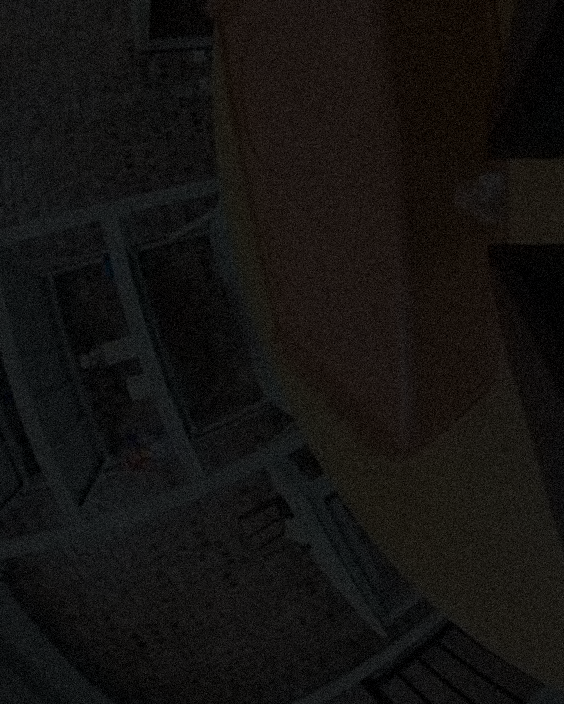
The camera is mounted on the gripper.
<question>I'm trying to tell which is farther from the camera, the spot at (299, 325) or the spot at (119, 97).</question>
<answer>spot at (119, 97)</answer>
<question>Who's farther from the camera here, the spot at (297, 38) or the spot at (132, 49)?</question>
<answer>spot at (132, 49)</answer>
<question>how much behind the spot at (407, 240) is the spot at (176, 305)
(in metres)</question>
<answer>1.63</answer>
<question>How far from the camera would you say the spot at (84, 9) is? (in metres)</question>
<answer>1.22</answer>
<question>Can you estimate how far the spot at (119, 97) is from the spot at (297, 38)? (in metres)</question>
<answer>2.08</answer>
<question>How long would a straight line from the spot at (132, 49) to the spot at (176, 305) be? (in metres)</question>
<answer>1.60</answer>
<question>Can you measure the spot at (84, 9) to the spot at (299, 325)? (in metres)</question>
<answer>2.63</answer>
